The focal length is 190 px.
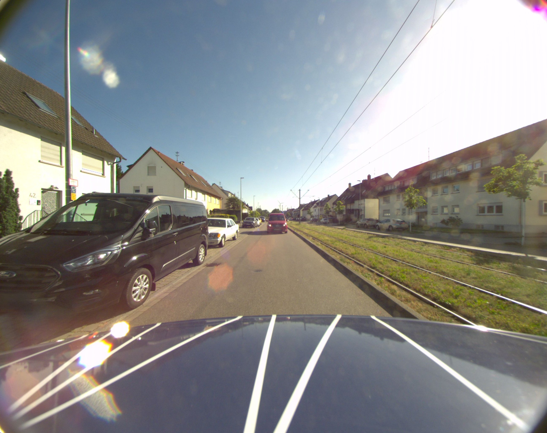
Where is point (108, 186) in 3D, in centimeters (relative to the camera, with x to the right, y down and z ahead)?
(-1205, -236, 1395)

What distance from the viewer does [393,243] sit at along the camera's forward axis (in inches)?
489

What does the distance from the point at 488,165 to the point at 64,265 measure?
32.6 m

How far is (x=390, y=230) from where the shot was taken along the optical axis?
2176 cm

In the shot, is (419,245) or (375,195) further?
(375,195)

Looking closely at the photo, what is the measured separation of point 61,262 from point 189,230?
2.79m

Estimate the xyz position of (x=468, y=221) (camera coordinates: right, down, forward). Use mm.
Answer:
(22933, 298, 22719)

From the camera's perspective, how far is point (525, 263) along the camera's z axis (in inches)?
255

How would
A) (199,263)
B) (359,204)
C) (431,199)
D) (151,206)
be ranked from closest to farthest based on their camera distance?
(151,206)
(199,263)
(431,199)
(359,204)

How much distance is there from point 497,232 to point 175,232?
27.8m

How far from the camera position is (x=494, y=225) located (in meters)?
20.1

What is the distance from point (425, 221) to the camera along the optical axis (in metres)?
29.6

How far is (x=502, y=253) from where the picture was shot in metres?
9.12

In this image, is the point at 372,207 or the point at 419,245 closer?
the point at 419,245

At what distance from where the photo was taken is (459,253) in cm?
859

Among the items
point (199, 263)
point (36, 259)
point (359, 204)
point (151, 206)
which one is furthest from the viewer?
point (359, 204)

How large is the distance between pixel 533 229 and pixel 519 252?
14.1 meters

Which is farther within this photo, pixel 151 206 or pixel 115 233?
pixel 151 206

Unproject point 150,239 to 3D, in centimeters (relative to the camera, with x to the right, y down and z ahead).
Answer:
(-228, 38, 353)

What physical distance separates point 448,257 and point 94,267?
11.0m

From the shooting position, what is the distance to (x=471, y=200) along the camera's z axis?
2239 cm

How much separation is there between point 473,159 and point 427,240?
16522 mm

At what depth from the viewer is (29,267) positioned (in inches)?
96.9
